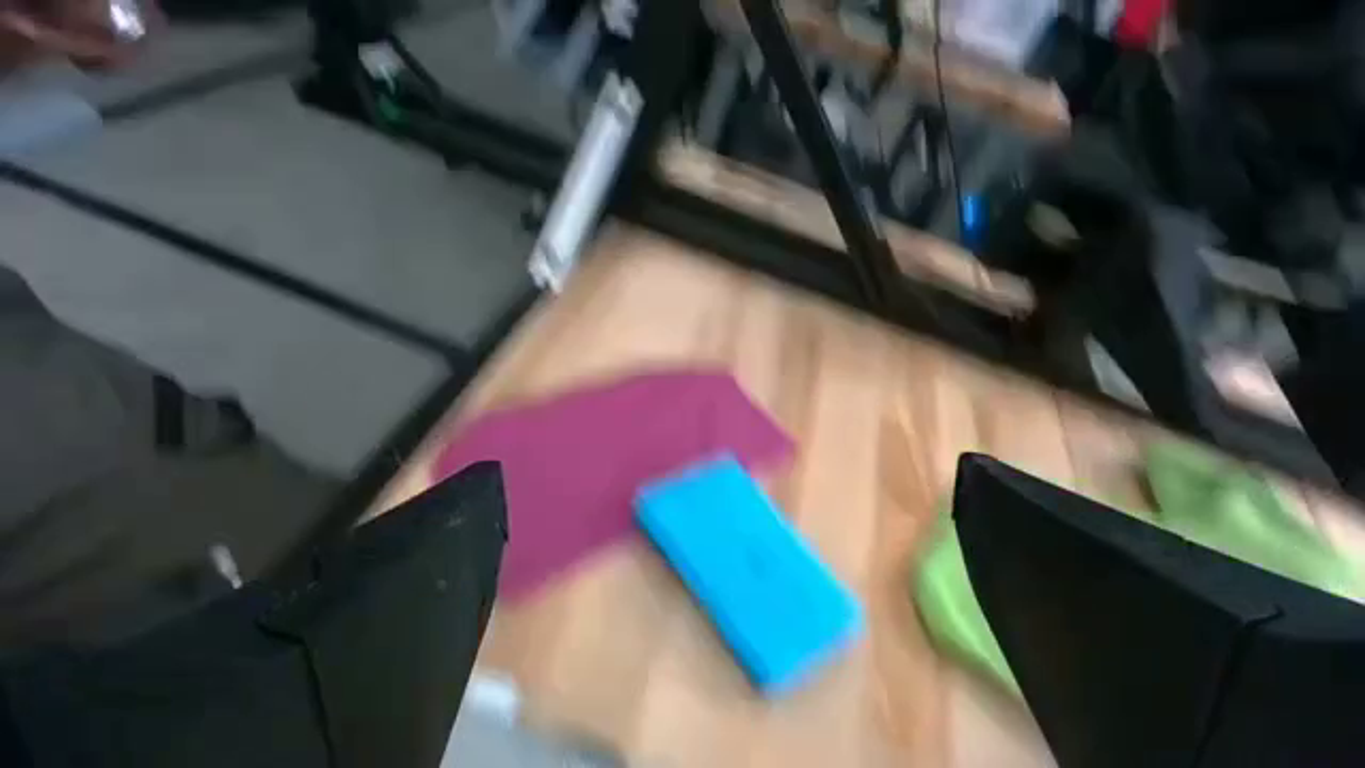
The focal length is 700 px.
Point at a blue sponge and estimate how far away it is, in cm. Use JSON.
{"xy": [783, 611], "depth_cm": 30.8}
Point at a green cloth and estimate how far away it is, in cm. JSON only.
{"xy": [1221, 508], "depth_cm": 42.3}
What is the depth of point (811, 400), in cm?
45.6
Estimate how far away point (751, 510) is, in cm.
34.4
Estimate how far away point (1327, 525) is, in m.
0.51
